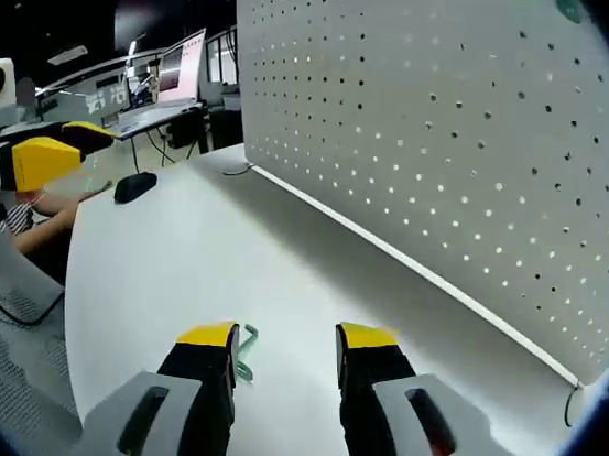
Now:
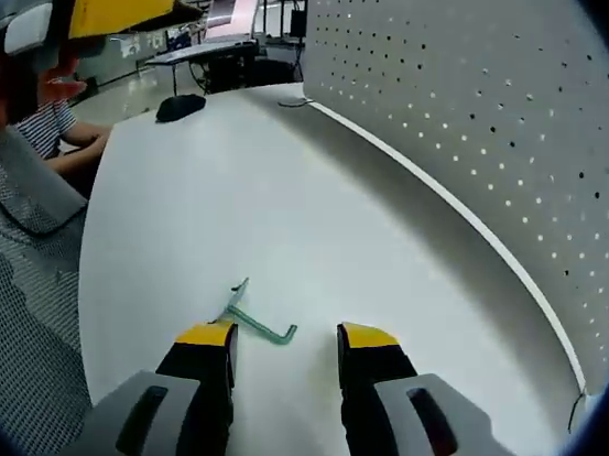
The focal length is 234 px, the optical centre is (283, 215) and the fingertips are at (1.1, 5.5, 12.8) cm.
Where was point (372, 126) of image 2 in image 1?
[312, 187]
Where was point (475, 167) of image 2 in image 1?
[407, 217]
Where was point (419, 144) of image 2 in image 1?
[351, 202]
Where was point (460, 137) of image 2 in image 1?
[388, 189]
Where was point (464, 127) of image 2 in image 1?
[390, 178]
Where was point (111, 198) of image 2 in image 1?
[85, 277]
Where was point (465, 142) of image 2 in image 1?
[393, 194]
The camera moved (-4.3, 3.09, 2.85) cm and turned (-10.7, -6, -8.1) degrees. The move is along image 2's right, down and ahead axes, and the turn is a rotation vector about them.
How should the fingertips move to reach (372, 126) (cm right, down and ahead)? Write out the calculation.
In image 1: (312, 187)
Lens distortion: too large to triangulate
Depth ≈ 29.2 cm
Right of the camera ≈ 12.5 cm
Down from the camera ≈ -12.4 cm
Offset = (right, down, depth) − fingertips = (12.5, -12.4, 29.2) − (1.1, 5.5, 12.8) = (11.4, -17.9, 16.4) cm
Would closing now pinch that exact spot? no
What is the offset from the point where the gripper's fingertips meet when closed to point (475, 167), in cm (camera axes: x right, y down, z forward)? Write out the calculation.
In image 1: (407, 217)
Lens distortion: too large to triangulate
Depth ≈ 17.4 cm
Right of the camera ≈ 19.5 cm
Down from the camera ≈ -4.8 cm
Offset = (right, down, depth) − fingertips = (19.5, -4.8, 17.4) − (1.1, 5.5, 12.8) = (18.4, -10.3, 4.6) cm
Would closing now pinch that exact spot? no
